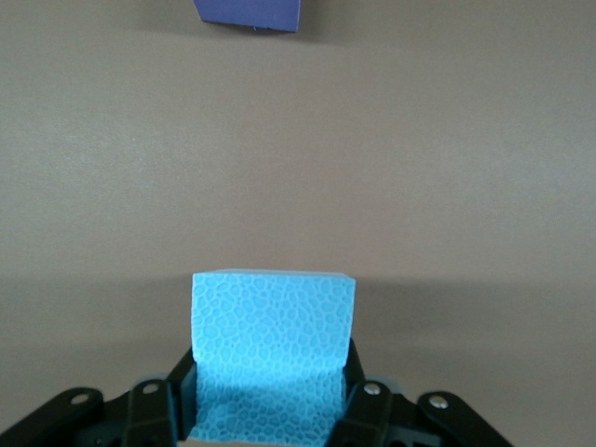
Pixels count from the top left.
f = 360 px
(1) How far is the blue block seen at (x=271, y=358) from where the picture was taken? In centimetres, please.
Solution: 13.1
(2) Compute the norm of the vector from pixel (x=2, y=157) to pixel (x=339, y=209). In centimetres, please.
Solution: 20.1
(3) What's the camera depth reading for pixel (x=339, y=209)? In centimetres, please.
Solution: 22.1
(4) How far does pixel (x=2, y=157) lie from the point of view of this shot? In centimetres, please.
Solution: 20.9
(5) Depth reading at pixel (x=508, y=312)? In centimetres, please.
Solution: 22.8
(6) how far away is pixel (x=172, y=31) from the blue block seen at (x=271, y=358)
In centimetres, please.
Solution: 19.8
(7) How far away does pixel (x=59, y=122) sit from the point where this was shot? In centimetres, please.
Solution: 21.1
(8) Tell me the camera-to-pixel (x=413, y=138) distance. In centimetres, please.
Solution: 22.5
